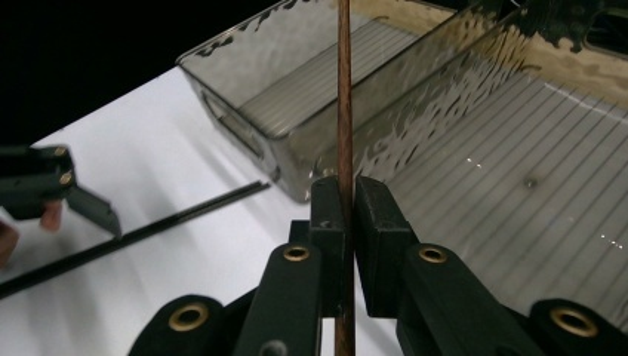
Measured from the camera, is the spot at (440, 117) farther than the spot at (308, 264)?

Yes

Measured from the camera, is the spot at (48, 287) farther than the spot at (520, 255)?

Yes

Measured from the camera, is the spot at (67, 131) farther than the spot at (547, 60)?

Yes

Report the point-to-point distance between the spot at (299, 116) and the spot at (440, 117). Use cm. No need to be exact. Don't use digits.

Thirteen centimetres

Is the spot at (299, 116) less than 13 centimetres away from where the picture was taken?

No

